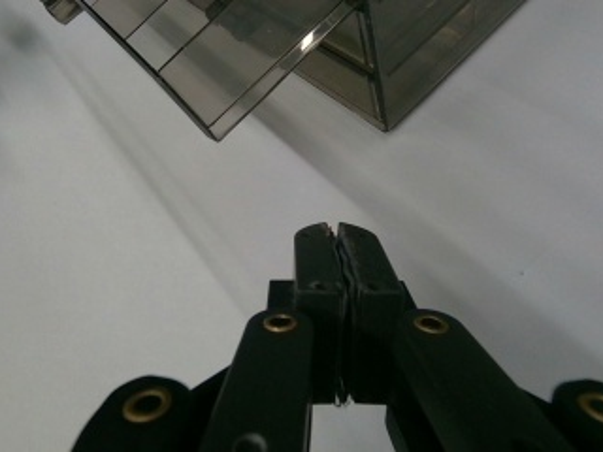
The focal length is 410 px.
Operator: i need the depth for the spot at pixel (206, 93)
In inches, please. Roughly is fine.
Robot: I'd say 5 inches.
Operator: i need the depth for the spot at pixel (70, 127)
In inches, please. Roughly is fine.
Robot: I'd say 11 inches.
Operator: i need the depth for the spot at pixel (232, 279)
In inches, please. Roughly is fine.
Robot: I'd say 7 inches.
Operator: i need the depth for the spot at pixel (59, 25)
In inches, please. Roughly is fine.
Robot: I'd say 13 inches.
Operator: i need the depth for the spot at pixel (325, 19)
In inches, please. Roughly is fine.
Robot: I'd say 5 inches.
Operator: i need the depth for the spot at pixel (40, 161)
In inches, please. Roughly is fine.
Robot: I'd say 10 inches.
Operator: Range to the spot at pixel (423, 343), in inches? Roughly is fine.
Robot: The depth is 3 inches.
